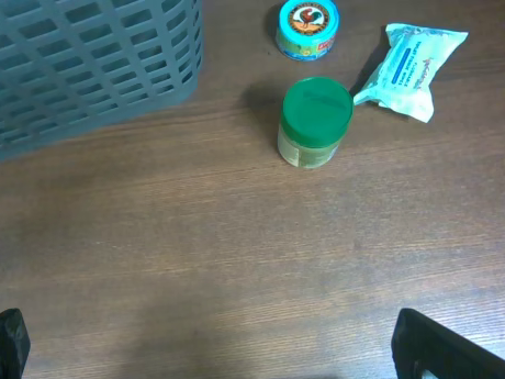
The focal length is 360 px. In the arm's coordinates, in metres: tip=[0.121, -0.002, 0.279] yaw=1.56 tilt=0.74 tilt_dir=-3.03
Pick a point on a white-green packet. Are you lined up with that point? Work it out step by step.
White-green packet: pixel (424, 45)
Spot straight below the gripper: (242, 312)
Error right in the image ≈ 0.212 m
Error up in the image ≈ 0.289 m
Image right, in the arm's axes = (cos(yaw), sin(yaw)) = (cos(1.56), sin(1.56)) = (0.011, 1.000)
Image up, in the arm's axes = (-sin(yaw), cos(yaw)) = (-1.000, 0.011)
Move = error right × image right + error up × image up = 0.212 × (0.011, 1.000) + 0.289 × (-1.000, 0.011) = (-0.287, 0.215) m
Target = tip + move = (0.121, -0.002) + (-0.287, 0.215) = (-0.166, 0.213) m
Distance to move = √((-0.287)² + 0.215²) = 0.359 m
Lined up (within 0.02 m)? 0.359 ≥ 0.02, so no
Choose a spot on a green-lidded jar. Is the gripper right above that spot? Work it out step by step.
Green-lidded jar: pixel (318, 106)
Spot straight below the gripper: (242, 312)
Error right in the image ≈ 0.078 m
Error up in the image ≈ 0.189 m
Image right, in the arm's axes = (cos(yaw), sin(yaw)) = (cos(1.56), sin(1.56)) = (0.011, 1.000)
Image up, in the arm's axes = (-sin(yaw), cos(yaw)) = (-1.000, 0.011)
Move = error right × image right + error up × image up = 0.078 × (0.011, 1.000) + 0.189 × (-1.000, 0.011) = (-0.188, 0.080) m
Target = tip + move = (0.121, -0.002) + (-0.188, 0.080) = (-0.067, 0.078) m
Distance to move = √((-0.188)² + 0.080²) = 0.204 m
Lined up (within 0.02 m)? 0.204 ≥ 0.02, so no
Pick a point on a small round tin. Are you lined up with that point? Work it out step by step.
Small round tin: pixel (309, 18)
Spot straight below the gripper: (242, 312)
Error right in the image ≈ 0.087 m
Error up in the image ≈ 0.340 m
Image right, in the arm's axes = (cos(yaw), sin(yaw)) = (cos(1.56), sin(1.56)) = (0.011, 1.000)
Image up, in the arm's axes = (-sin(yaw), cos(yaw)) = (-1.000, 0.011)
Move = error right × image right + error up × image up = 0.087 × (0.011, 1.000) + 0.340 × (-1.000, 0.011) = (-0.339, 0.091) m
Target = tip + move = (0.121, -0.002) + (-0.339, 0.091) = (-0.218, 0.089) m
Distance to move = √((-0.339)² + 0.091²) = 0.351 m
Lined up (within 0.02 m)? 0.351 ≥ 0.02, so no
